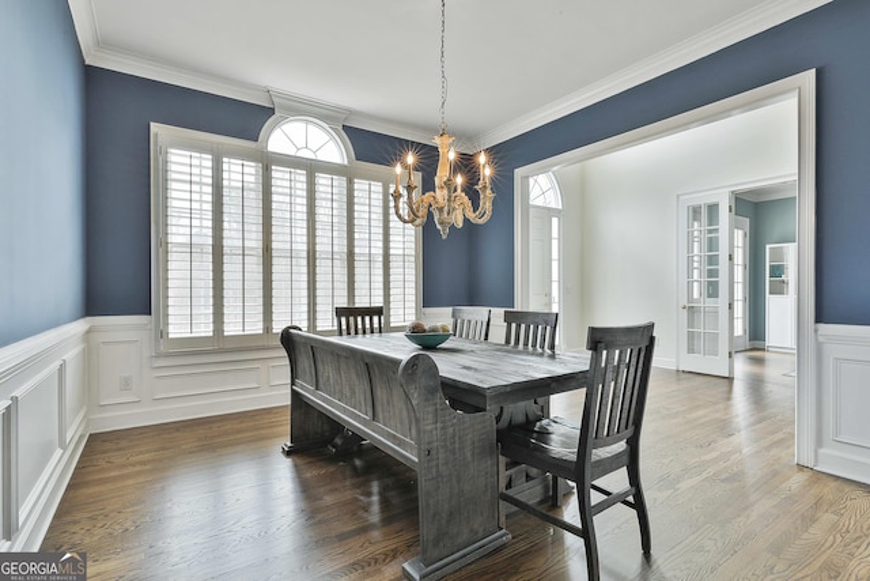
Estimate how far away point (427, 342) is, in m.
2.795
